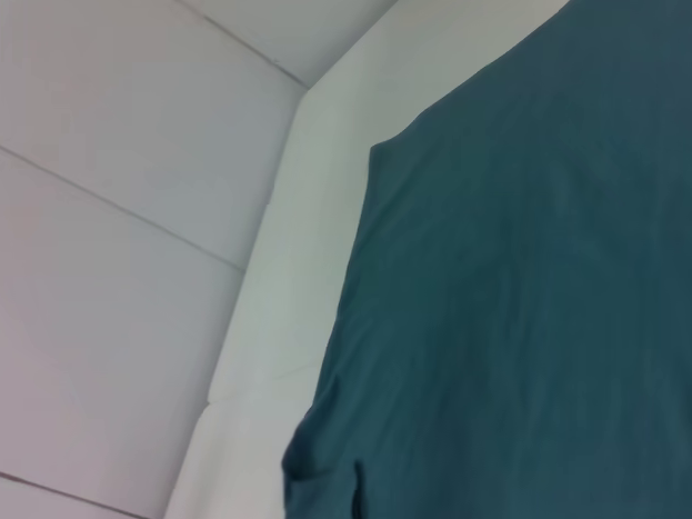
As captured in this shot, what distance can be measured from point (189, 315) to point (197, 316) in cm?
1.2

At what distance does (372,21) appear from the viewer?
1.037m

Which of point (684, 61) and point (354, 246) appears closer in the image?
point (684, 61)

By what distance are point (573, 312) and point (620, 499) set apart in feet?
0.403

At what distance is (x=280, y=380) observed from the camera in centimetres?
75.7

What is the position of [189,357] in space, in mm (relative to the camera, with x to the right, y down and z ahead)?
(-223, 139, 963)

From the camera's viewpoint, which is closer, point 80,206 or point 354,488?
point 354,488

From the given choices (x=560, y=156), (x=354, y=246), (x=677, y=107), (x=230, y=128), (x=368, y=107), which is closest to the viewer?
(x=677, y=107)

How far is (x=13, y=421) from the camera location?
2.690 ft

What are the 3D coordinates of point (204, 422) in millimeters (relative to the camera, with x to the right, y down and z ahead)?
(-186, 216, 893)

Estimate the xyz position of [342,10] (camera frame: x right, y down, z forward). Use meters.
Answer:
(-0.005, -0.380, 1.033)

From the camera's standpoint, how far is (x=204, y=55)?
1094 mm

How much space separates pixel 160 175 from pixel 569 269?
0.722 m

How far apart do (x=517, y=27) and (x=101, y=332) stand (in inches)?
25.19

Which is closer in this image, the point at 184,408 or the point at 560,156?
the point at 560,156

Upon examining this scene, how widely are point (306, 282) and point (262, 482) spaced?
243 mm

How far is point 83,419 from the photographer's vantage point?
0.862m

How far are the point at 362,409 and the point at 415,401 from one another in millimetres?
73

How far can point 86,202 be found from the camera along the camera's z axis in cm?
94.7

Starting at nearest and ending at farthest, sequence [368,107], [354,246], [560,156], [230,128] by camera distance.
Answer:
[560,156] → [354,246] → [368,107] → [230,128]

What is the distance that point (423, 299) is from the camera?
22.90 inches

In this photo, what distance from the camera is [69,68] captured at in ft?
3.197

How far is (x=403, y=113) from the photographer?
2.627 ft
